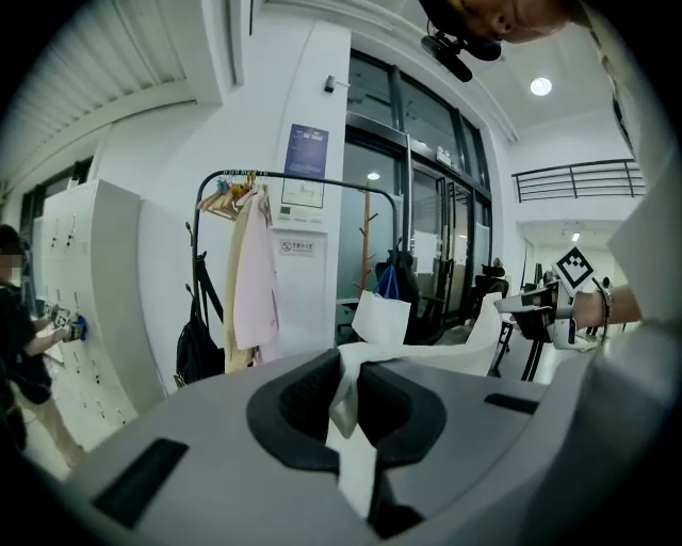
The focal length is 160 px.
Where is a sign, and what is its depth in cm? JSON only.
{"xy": [290, 247], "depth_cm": 113.9}
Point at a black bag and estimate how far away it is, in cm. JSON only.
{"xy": [199, 358], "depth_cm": 55.9}
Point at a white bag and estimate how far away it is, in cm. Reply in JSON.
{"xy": [379, 321], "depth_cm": 84.3}
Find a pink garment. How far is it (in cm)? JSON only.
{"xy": [257, 321], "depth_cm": 47.8}
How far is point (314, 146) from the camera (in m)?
1.050
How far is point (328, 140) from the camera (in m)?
1.078
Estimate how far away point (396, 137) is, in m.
1.539
